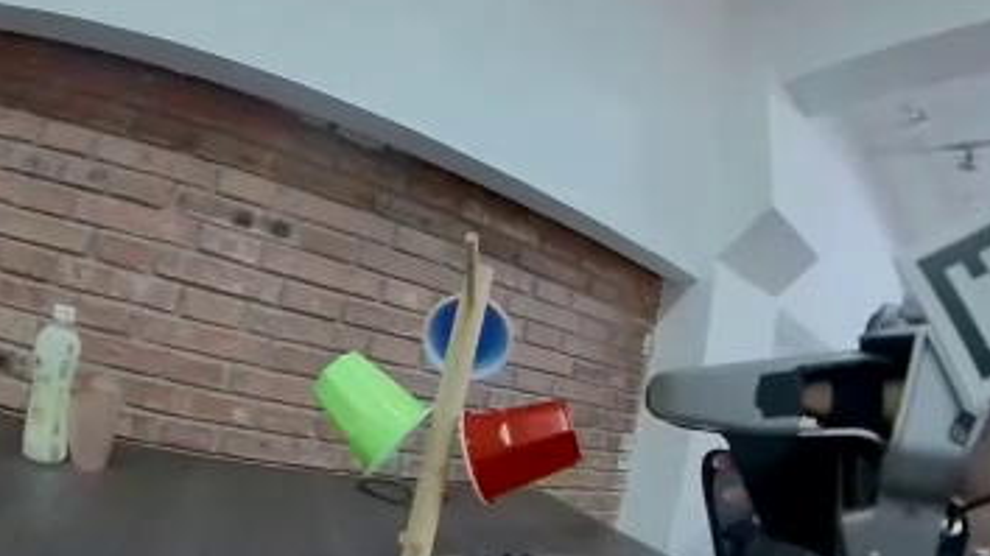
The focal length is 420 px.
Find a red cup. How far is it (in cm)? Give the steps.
Location: (513, 448)
Edge pixels: (465, 462), (571, 427)
Apparent size = √((571 - 465)² + (462 - 427)²) = 112 px
Physical size ≈ 8.0 cm
Depth = focal length · physical size / apparent size = 420 · 8.0 / 112 = 30.0 cm
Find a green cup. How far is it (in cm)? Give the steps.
Location: (367, 409)
Edge pixels: (338, 429), (390, 378)
Apparent size = √((390 - 338)² + (429 - 378)²) = 73 px
Physical size ≈ 5.3 cm
Depth = focal length · physical size / apparent size = 420 · 5.3 / 73 = 30.5 cm
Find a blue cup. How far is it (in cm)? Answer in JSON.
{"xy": [437, 333], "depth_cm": 34.4}
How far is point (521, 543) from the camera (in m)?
0.655
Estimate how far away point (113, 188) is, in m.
0.588
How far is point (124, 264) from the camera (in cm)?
60.8
